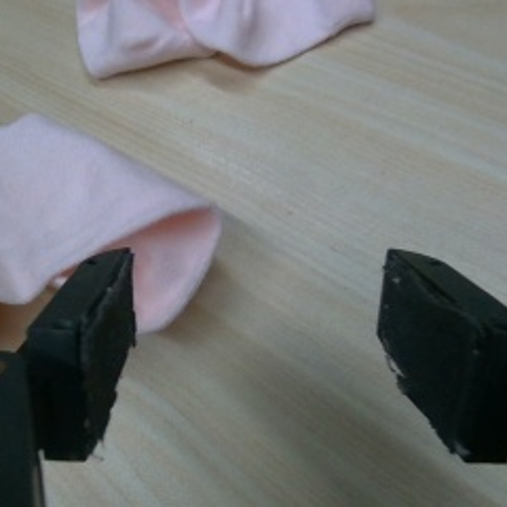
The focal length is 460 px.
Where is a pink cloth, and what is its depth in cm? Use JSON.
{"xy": [138, 34], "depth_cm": 17.6}
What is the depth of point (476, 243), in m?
0.131
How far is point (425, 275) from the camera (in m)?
0.082
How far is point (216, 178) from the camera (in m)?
0.160
